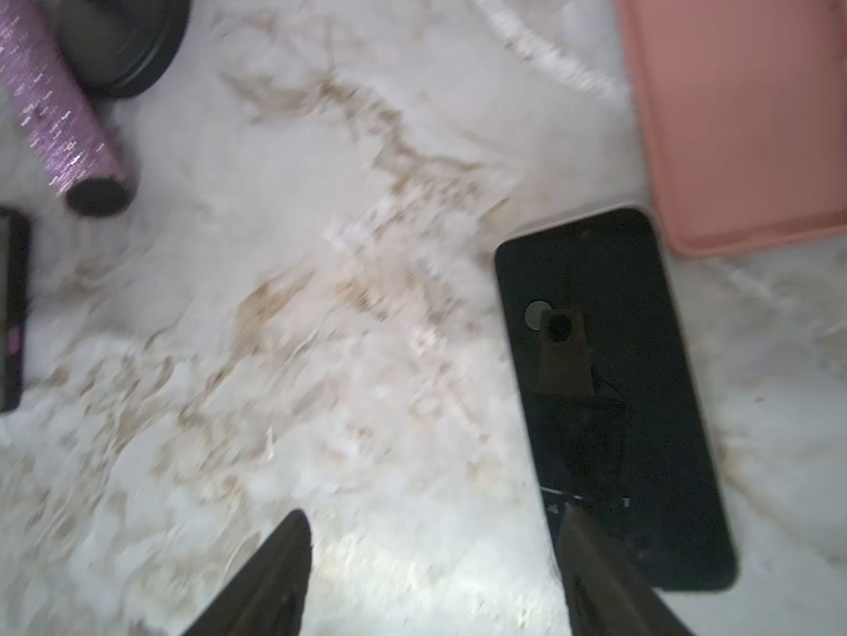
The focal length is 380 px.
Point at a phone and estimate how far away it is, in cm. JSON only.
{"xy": [611, 409], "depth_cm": 15.9}
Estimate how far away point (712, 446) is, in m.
0.156
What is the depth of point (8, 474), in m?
0.288
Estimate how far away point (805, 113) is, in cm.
15.0
